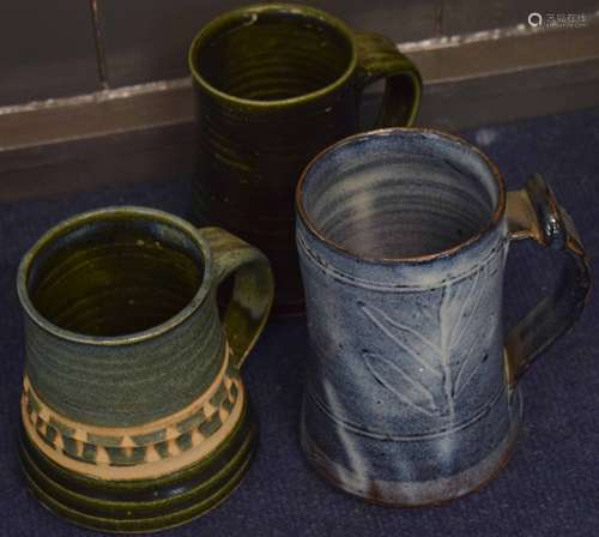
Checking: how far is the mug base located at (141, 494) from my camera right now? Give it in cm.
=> Depth: 97.3 centimeters.
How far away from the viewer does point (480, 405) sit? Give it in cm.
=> 97.2 centimeters, roughly.
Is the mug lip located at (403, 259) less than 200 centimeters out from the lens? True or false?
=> True.
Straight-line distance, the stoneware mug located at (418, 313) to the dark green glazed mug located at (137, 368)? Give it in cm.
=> Straight line: 11.8 centimeters.
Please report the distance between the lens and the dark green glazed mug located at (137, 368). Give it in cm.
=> 93.4 centimeters.
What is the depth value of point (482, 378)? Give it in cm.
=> Point (482, 378) sits about 96.2 centimeters away.
